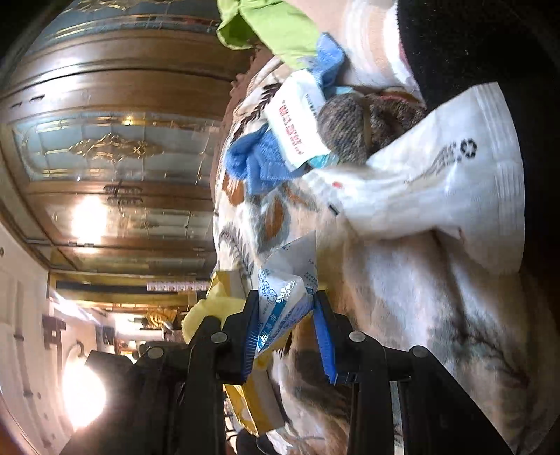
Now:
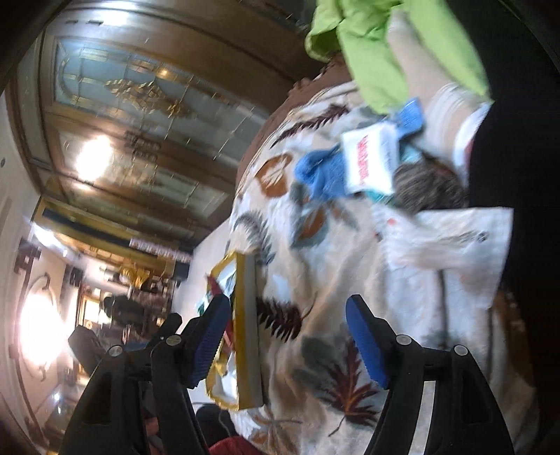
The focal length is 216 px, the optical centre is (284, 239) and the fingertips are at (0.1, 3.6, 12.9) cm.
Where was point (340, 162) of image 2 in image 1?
[272, 140]
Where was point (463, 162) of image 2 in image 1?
[407, 75]
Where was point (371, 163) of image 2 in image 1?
[296, 125]
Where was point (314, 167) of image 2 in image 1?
[246, 156]
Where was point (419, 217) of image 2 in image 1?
[370, 167]
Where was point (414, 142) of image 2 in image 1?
[345, 82]
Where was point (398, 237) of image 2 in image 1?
[354, 203]
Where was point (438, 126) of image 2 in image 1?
[360, 49]
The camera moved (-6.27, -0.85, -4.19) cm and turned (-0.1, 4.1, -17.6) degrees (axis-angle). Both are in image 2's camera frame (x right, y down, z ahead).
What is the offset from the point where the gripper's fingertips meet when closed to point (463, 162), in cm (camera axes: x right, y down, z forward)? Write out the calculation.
Match in image 1: (407, 75)
Lens distortion: too large to triangulate
Depth ~ 13.6 cm
Right of the camera ~ 16.2 cm
Down from the camera ~ -7.0 cm
Offset = (right, down, depth) - fingertips = (16.2, -7.0, 13.6) - (0.1, 3.6, 12.9) = (16.1, -10.6, 0.7) cm
Between the fingers? no
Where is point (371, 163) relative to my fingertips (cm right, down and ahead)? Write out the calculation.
Match in image 1: (296, 125)
Lens distortion: too large to triangulate
Depth ~ 19.1 cm
Right of the camera ~ 8.5 cm
Down from the camera ~ -7.6 cm
Offset = (right, down, depth) - fingertips = (8.5, -7.6, 19.1) - (0.1, 3.6, 12.9) = (8.4, -11.2, 6.2) cm
Between the fingers? no
